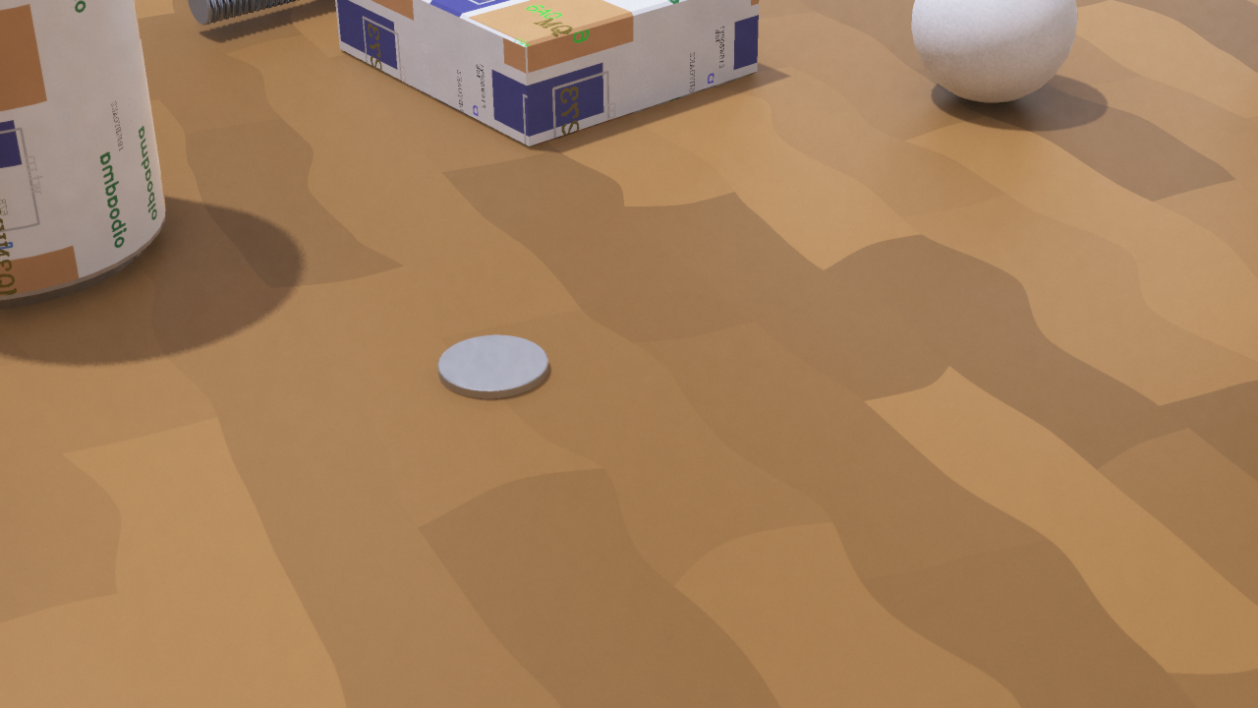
Operator: how much further back is the spot at pixel [550, 96] compared to the spot at pixel [127, 209]
(in millimetres)
Robot: The spot at pixel [550, 96] sits 58 millimetres further back.
Operator: Camera distance of the coin located at [492, 367]? (in millimetres)
Robot: Looks like 345 millimetres.
Operator: What distance separates the coin located at [492, 367] from the spot at pixel [46, 9]? (in millimetres)
Robot: Around 107 millimetres.
Operator: the camera and the spot at pixel [46, 9] less than 790 millimetres apart?
Robot: yep
Operator: Find the distance between the spot at pixel [19, 77] and the spot at pixel [633, 451]. (in millimetres)
Robot: It comes to 136 millimetres.
Operator: Is it the spot at pixel [363, 41] or the spot at pixel [1123, 453] that's closer to the camera?
Robot: The spot at pixel [1123, 453] sits closer.
